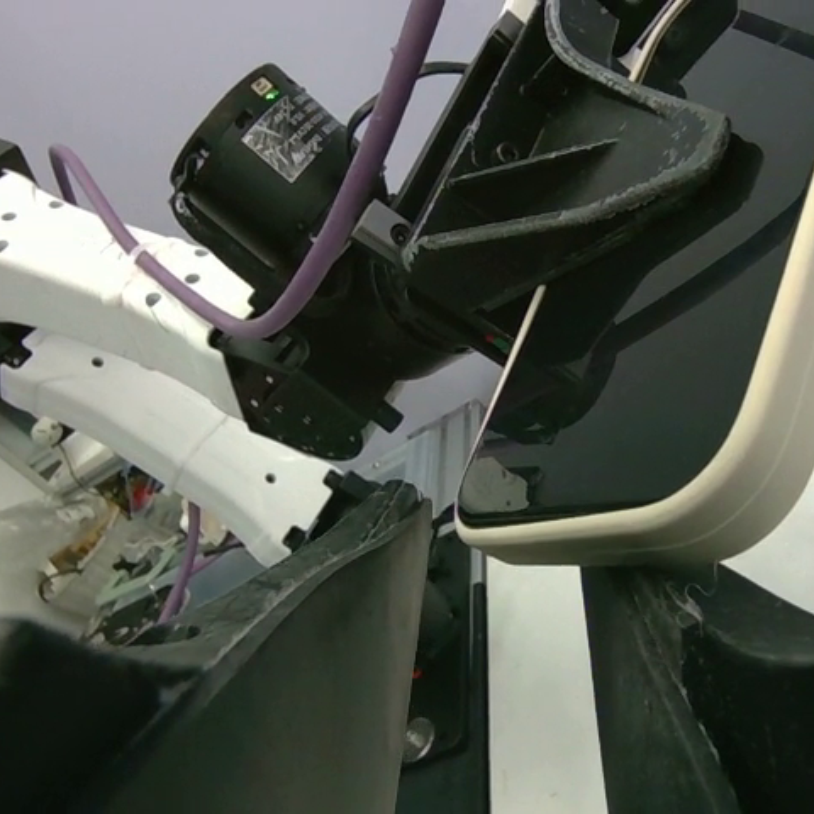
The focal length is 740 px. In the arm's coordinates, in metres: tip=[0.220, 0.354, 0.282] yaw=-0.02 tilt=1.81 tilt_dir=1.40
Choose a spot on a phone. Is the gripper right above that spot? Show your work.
Phone: pixel (653, 431)
Where the gripper would land: (500, 495)
Error right in the picture ≈ 0.040 m
Error up in the picture ≈ -0.035 m (as if seen from straight overhead; perspective puts the point's pixel above the landing spot)
Picture right, in the arm's axes = (cos(yaw), sin(yaw)) = (cos(-0.02), sin(-0.02)) = (1.000, -0.020)
Picture up, in the arm's axes = (-sin(yaw), cos(yaw)) = (0.020, 1.000)
Move = error right * picture right + error up * picture up = 0.040 * (1.000, -0.020) + (-0.035) * (0.020, 1.000) = (0.039, -0.036) m
New position = tip + move = (0.220, 0.354) + (0.039, -0.036) = (0.259, 0.318) m
Length of the move = sqrt(0.039^2 + (-0.036)^2) = 0.053 m
Lined up (within 0.02 m)? 0.053 >= 0.02, so no
